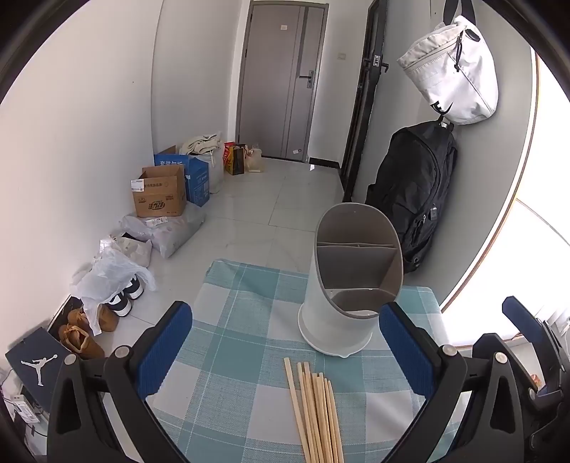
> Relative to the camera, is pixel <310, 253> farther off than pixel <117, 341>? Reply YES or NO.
YES
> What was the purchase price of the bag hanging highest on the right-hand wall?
Cannot be determined from the photo.
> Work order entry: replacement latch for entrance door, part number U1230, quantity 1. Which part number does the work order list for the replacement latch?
The work order lists part number U1230 for the replacement latch.
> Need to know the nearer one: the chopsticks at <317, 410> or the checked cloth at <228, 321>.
chopsticks
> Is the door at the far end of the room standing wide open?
No, the door at the far end is closed.
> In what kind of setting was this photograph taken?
The photograph was taken indoors, in what appears to be an entryway leading to a closed door.
